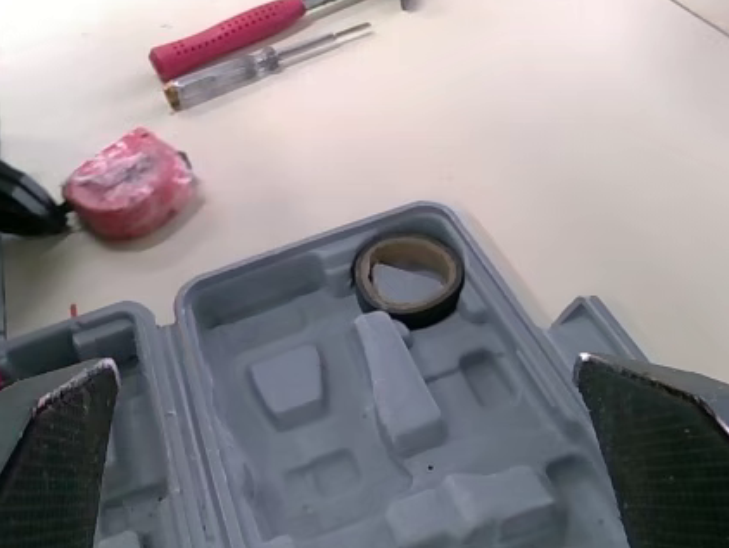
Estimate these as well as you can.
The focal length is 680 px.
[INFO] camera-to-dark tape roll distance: 0.275 m
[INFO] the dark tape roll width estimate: 0.042 m
